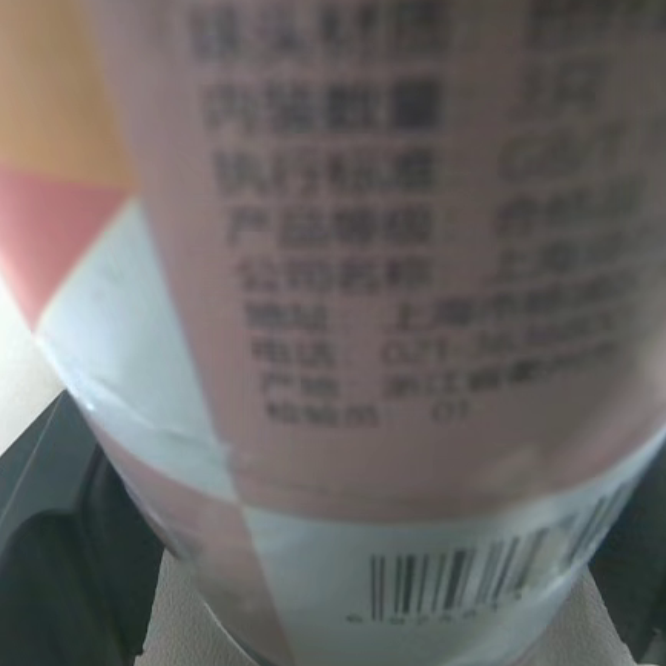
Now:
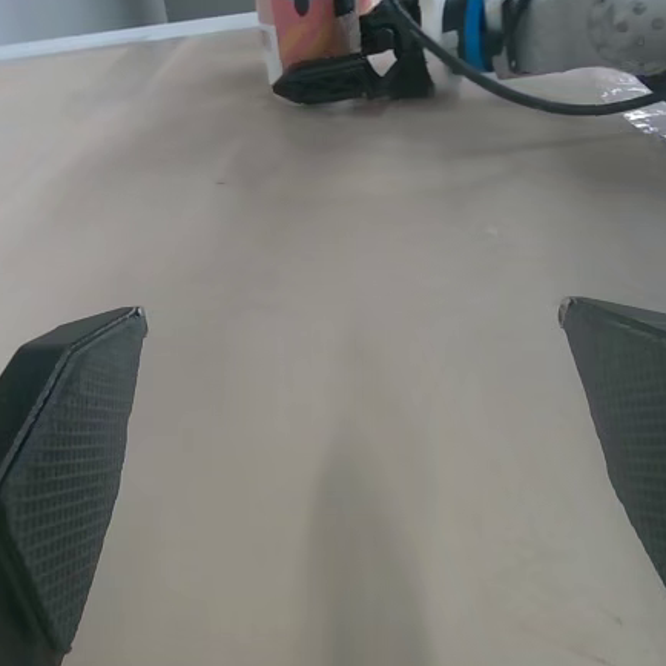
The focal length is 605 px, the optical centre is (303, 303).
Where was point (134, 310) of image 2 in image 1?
moved
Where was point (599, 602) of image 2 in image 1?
out of view
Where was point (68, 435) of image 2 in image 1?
on the gripper
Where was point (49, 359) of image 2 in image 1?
on the gripper
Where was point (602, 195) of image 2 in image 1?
out of view
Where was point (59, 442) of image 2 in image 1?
on the gripper
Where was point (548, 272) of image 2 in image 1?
out of view
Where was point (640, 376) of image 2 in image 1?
on the gripper
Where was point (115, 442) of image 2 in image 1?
on the gripper
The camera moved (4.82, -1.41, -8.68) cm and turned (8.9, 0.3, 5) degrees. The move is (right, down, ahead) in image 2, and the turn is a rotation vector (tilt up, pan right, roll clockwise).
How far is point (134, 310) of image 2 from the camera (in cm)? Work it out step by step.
Match in image 1: it moved, so can't triangulate
Estimated depth ≈ 9.5 cm
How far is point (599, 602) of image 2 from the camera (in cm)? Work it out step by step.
Match in image 1: out of view, so can't triangulate
Estimated depth ≈ 13.7 cm
